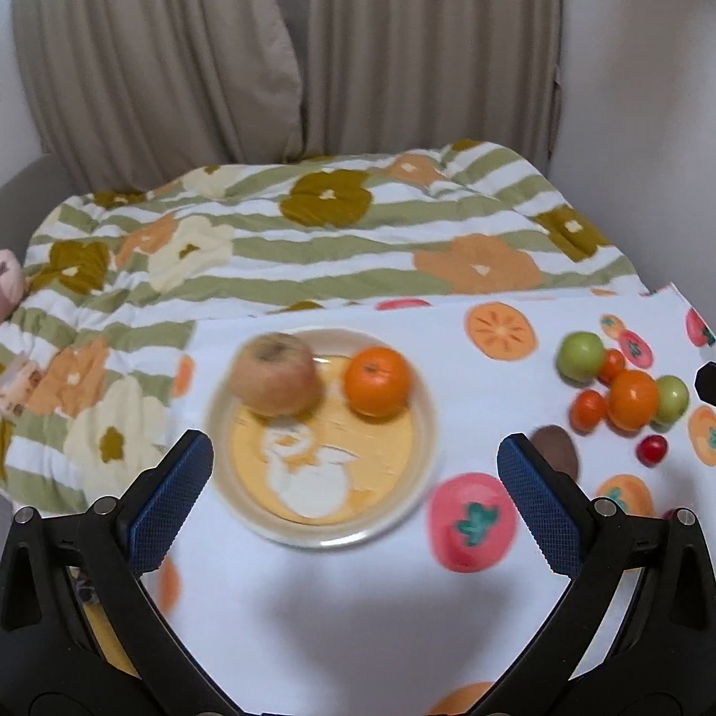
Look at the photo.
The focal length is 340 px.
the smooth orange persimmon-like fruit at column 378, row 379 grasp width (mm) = 55
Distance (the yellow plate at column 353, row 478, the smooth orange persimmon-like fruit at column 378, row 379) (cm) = 8.3
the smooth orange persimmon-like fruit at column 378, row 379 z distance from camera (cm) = 26.5
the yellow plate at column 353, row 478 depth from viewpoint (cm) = 25.5
